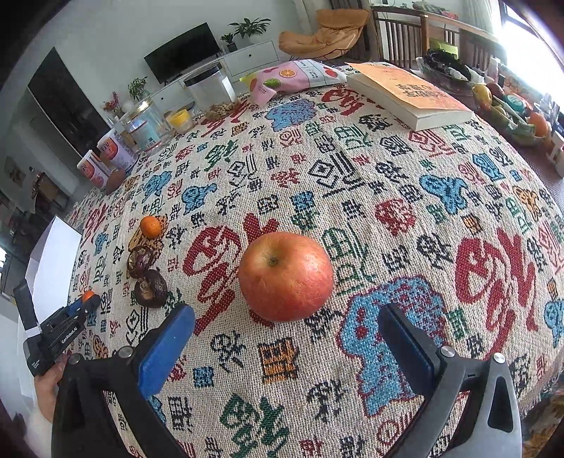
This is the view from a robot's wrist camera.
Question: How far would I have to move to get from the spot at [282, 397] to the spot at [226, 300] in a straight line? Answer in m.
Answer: Approx. 0.100 metres

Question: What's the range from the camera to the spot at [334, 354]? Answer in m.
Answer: Approx. 0.144 metres

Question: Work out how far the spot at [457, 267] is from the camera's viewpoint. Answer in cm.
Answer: Approx. 14.4 centimetres

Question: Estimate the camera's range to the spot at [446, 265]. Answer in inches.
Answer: Approx. 5.8 inches

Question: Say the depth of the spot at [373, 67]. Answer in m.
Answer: Approx. 0.291 metres

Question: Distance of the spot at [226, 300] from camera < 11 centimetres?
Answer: No

